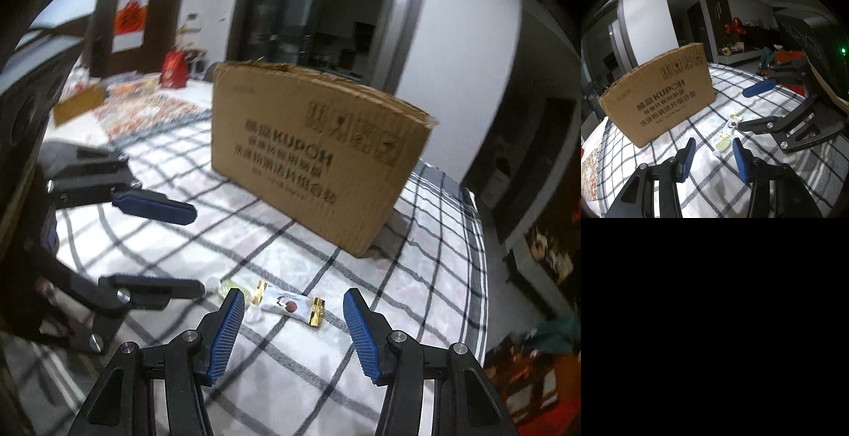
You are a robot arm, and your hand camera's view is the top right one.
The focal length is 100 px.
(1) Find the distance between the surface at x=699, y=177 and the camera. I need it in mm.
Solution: Estimated at 137 mm.
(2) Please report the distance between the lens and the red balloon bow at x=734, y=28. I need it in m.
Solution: Close to 1.847 m.
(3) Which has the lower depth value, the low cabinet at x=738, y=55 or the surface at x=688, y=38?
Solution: The low cabinet at x=738, y=55, I think.
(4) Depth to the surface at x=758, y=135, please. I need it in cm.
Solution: It's about 17.0 cm away.
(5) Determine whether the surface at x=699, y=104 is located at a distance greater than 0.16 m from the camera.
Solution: Yes
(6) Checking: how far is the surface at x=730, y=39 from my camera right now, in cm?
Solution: About 207.2 cm from the camera.
